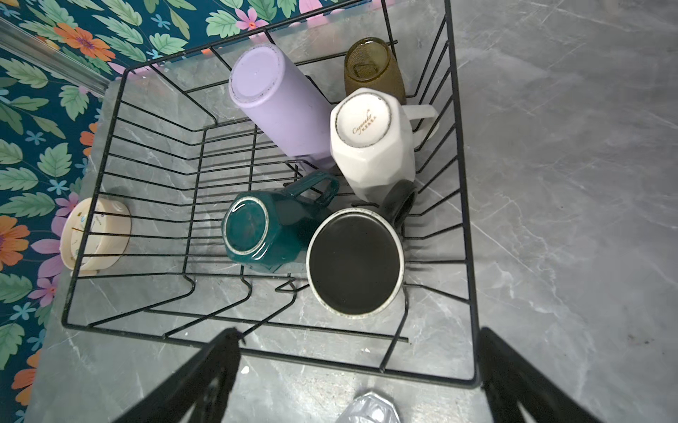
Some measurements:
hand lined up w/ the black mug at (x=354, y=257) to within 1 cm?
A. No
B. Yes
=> A
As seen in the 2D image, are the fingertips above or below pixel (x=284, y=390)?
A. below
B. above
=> B
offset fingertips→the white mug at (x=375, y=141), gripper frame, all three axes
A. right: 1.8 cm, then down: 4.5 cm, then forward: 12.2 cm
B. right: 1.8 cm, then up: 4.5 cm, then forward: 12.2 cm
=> B
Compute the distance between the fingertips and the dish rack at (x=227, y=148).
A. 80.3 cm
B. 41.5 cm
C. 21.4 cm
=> B
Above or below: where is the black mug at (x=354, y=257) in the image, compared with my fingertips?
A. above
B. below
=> A
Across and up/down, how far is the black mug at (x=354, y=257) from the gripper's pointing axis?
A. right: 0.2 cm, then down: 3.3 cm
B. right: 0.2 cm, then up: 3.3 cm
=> A
